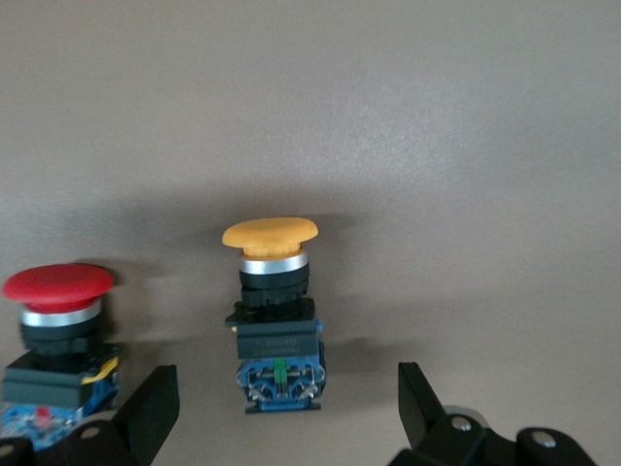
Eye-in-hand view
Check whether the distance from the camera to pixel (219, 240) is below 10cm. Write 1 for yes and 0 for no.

0

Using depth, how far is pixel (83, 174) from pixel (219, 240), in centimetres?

It's about 6.9cm.

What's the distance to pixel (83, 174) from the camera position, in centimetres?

I'd say 17.2cm.

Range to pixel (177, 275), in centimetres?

17.8cm, roughly.

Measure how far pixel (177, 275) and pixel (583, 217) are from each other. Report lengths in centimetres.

About 19.4cm apart.

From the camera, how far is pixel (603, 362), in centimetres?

Depth: 18.3cm.

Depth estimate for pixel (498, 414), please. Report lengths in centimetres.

I'd estimate 18.6cm.

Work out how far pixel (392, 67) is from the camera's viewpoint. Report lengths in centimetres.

Maybe 16.6cm.

